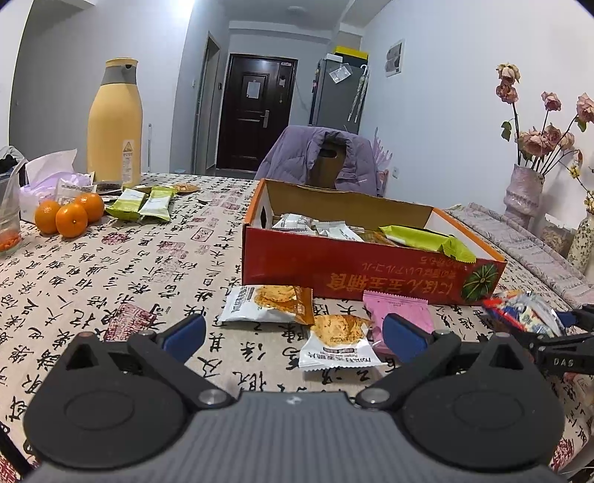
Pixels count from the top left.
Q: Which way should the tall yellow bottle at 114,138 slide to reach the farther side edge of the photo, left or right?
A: right
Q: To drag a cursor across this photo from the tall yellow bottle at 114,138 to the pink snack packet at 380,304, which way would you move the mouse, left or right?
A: right
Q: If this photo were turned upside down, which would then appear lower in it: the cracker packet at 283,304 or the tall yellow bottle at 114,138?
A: the tall yellow bottle
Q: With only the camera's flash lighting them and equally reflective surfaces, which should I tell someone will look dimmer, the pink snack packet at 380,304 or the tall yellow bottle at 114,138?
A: the tall yellow bottle
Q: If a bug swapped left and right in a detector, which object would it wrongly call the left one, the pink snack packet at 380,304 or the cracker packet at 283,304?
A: the pink snack packet
